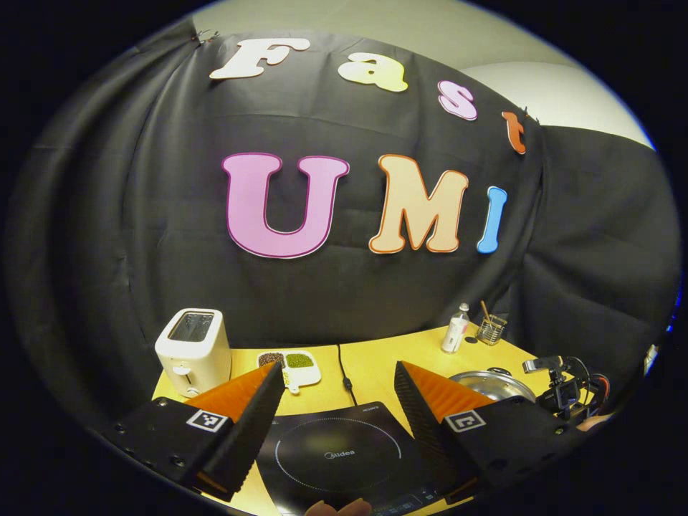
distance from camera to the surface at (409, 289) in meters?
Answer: About 0.698 m
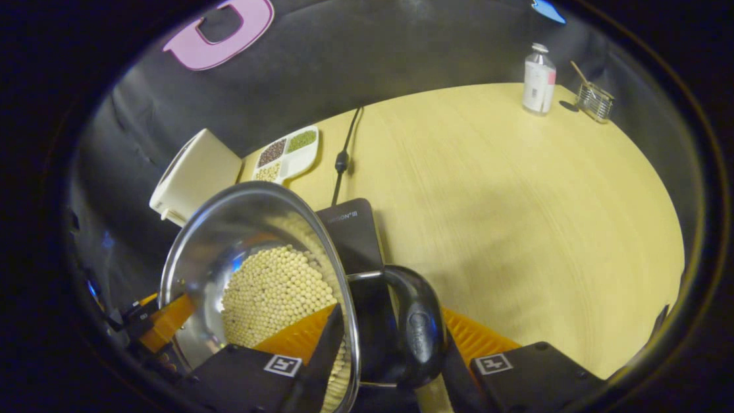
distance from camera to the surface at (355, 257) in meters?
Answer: About 0.183 m
